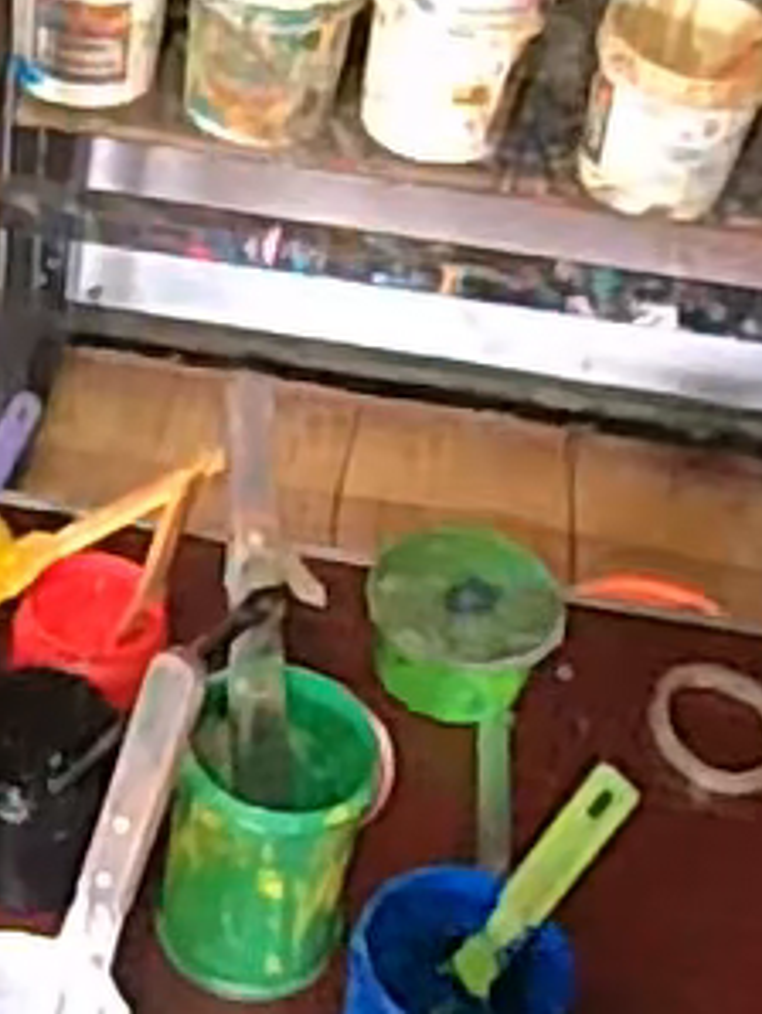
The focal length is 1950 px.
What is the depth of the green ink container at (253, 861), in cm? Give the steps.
Opposite edges: (320, 672), (207, 993)
Actual size ≈ 17.1 cm
Apparent size = sqrt((320 - 207)^2 + (993 - 672)^2) = 340 px
Depth = focal length * actual size / apparent size = 1950 * 17.1 / 340 = 98.1 cm
